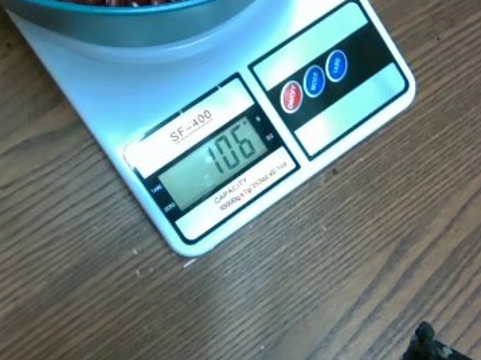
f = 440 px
the display at column 222, row 156 span across = 21 millimetres
the display at column 222, row 156 long side = 51 millimetres
